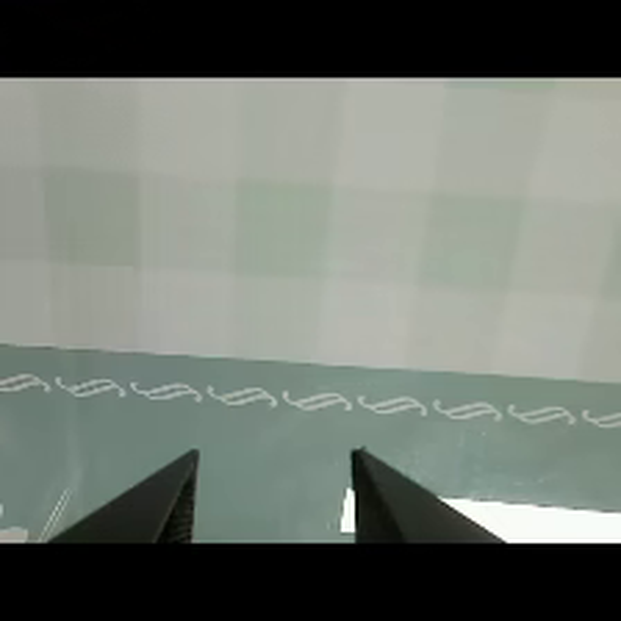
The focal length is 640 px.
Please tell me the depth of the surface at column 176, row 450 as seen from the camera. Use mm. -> about 313 millimetres
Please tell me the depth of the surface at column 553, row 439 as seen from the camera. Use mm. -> about 310 millimetres
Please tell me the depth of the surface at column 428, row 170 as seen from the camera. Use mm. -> about 263 millimetres
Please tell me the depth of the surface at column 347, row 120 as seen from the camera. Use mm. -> about 256 millimetres
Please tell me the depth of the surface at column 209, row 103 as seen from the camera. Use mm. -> about 254 millimetres
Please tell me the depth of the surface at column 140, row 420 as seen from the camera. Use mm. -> about 307 millimetres
